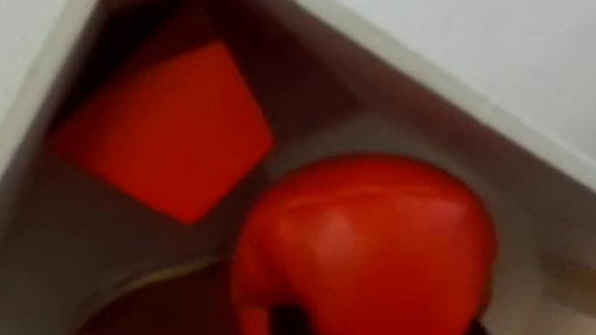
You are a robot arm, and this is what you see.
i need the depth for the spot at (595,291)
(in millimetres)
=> 196 millimetres
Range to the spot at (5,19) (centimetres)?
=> 20.1 centimetres
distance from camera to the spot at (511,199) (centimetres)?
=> 21.6 centimetres
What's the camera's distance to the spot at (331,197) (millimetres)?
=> 155 millimetres
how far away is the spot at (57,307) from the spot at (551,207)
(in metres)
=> 0.118 metres
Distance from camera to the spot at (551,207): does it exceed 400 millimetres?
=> no
